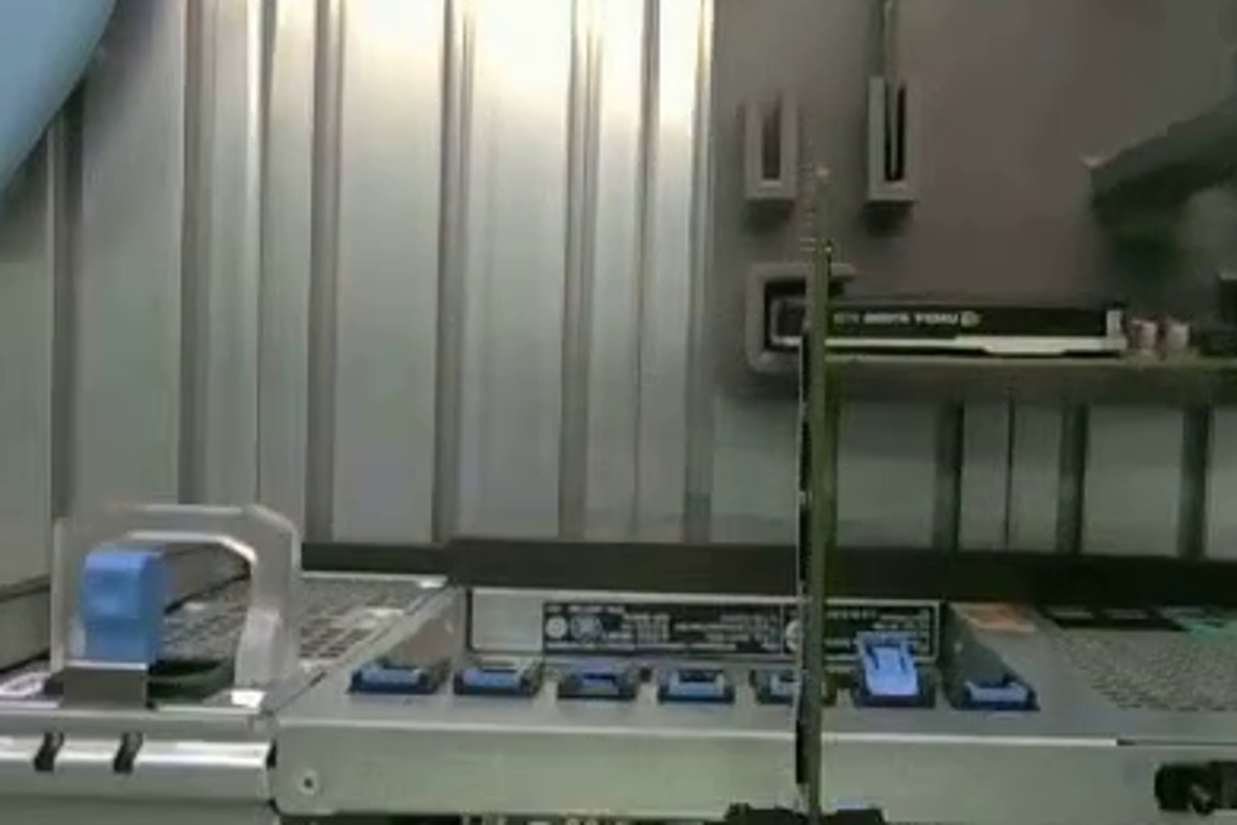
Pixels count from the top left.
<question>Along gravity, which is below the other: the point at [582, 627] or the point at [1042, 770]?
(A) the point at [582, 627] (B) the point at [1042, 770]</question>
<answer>A</answer>
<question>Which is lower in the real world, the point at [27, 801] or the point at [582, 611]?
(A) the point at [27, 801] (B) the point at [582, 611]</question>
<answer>B</answer>
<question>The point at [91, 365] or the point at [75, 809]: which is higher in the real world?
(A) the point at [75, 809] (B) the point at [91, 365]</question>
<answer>A</answer>
